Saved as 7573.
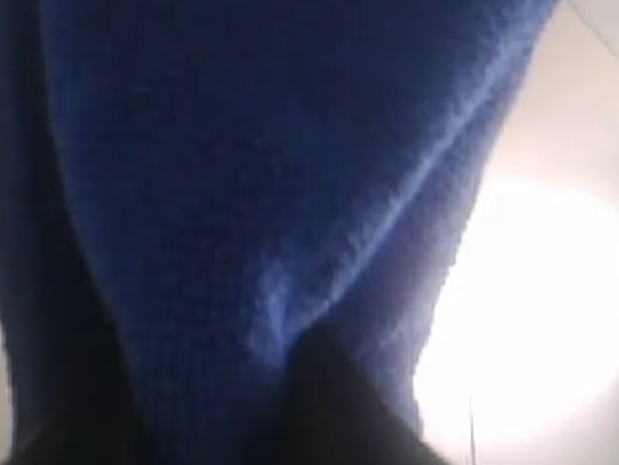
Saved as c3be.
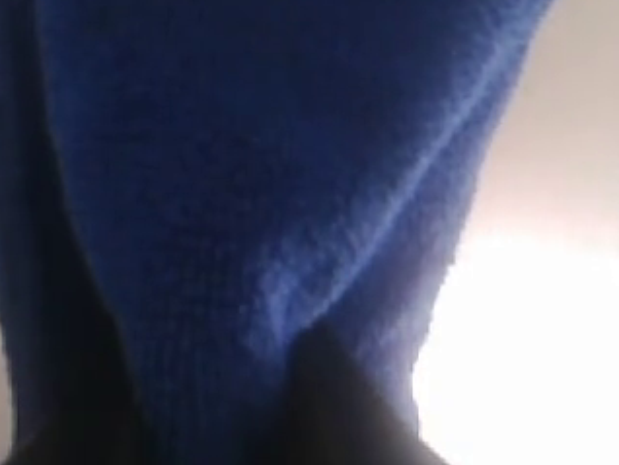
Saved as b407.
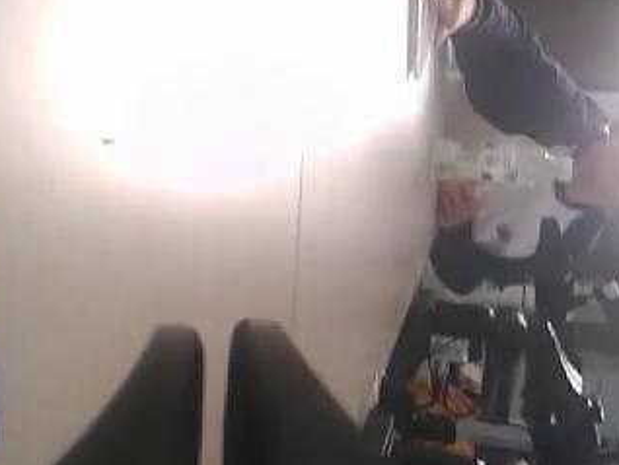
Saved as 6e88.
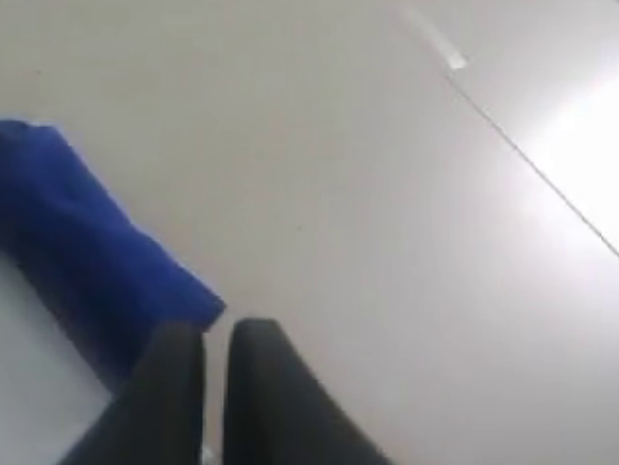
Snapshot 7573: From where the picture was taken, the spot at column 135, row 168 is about 4.0 inches away.
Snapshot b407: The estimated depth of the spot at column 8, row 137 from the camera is 10.1 inches.
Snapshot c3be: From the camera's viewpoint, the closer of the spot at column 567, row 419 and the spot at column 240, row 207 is the spot at column 240, row 207.
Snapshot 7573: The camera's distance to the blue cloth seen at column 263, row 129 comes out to 4.1 inches.
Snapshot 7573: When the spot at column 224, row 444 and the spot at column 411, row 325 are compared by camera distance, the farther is the spot at column 411, row 325.
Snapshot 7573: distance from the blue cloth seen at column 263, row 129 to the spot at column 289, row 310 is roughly 0.8 inches
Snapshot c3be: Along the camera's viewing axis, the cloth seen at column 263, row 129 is 4.1 inches out.
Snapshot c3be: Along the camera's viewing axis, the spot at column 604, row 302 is 22.1 inches out.
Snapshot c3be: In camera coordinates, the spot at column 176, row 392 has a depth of 4.0 inches.
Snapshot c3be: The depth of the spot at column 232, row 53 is 4.1 inches.
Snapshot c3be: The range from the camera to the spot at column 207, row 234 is 4.0 inches.
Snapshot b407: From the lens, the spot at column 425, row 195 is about 52.4 inches away.
